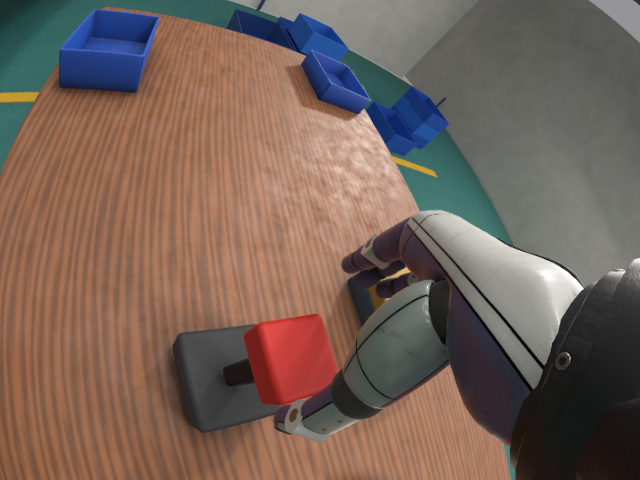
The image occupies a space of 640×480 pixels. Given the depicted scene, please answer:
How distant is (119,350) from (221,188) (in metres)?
0.336

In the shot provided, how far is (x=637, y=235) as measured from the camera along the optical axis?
239.2cm

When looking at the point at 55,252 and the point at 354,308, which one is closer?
the point at 55,252

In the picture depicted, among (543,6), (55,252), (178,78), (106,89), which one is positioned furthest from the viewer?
(543,6)

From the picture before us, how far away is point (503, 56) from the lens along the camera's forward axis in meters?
3.987

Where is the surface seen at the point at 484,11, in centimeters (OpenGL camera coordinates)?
(352.4, 489.5, -406.0)

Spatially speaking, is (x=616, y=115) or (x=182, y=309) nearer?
(x=182, y=309)

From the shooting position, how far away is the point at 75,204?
33.4 centimetres

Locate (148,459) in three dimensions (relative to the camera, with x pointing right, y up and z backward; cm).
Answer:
(-21.4, -27.3, -23.9)

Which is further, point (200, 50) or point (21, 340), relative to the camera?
point (200, 50)

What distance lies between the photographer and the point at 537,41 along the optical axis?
3346 mm

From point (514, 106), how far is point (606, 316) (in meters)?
5.828

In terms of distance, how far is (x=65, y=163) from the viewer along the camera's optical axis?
1.130 ft

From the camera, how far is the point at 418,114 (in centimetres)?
311.7

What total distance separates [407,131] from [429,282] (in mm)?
3332

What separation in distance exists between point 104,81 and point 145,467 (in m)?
0.699

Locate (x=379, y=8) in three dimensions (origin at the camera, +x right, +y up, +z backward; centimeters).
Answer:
(106.1, 412.7, -389.3)

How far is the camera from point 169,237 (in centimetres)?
41.1

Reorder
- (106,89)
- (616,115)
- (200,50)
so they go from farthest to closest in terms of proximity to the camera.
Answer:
(616,115), (200,50), (106,89)

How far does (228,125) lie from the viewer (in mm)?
608

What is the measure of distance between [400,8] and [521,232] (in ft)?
14.980

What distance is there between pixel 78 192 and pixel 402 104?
3683 millimetres

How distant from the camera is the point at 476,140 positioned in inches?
185.80
